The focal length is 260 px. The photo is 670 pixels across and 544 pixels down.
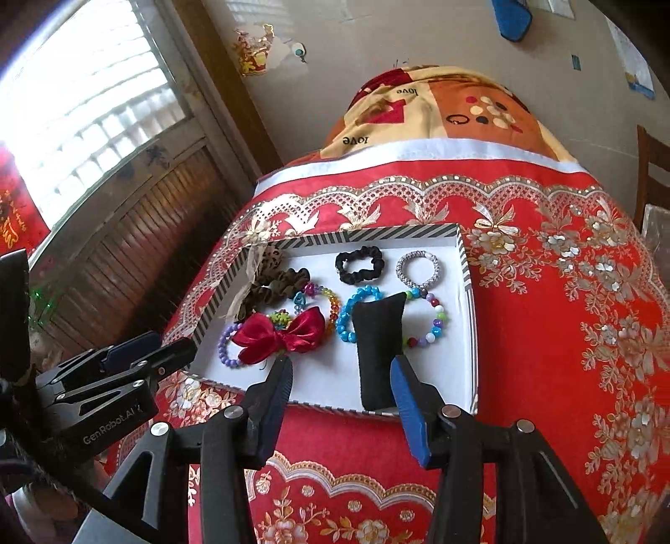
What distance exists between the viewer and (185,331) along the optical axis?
379 mm

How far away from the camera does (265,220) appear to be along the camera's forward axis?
0.49 m

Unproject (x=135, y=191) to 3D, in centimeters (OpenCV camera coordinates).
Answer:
(-44.8, -23.5, 40.9)

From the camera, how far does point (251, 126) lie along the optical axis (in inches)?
26.49

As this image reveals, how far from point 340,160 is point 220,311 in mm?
359

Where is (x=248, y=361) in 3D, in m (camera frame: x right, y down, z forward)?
(-0.091, 0.067, 0.250)

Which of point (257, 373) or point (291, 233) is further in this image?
point (291, 233)

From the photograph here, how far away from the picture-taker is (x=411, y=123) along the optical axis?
40.7 cm

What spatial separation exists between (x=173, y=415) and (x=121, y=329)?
0.953 ft

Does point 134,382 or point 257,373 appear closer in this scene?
point 134,382

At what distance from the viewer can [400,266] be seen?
30.5cm

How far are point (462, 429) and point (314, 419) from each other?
7.47 inches

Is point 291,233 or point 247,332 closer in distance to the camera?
point 247,332

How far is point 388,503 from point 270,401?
0.538 feet

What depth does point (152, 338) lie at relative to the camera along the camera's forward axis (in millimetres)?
177

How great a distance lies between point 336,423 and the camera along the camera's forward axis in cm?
22.1

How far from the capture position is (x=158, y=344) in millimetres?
182
